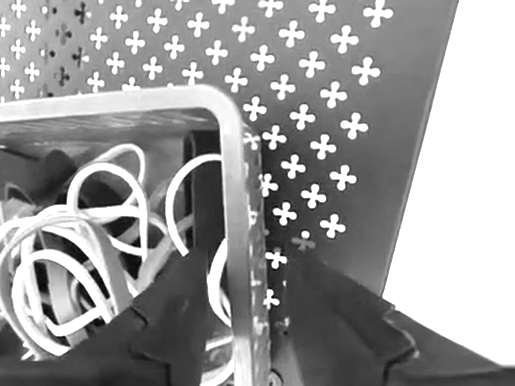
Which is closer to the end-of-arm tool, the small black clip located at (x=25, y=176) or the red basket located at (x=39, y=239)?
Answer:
red basket
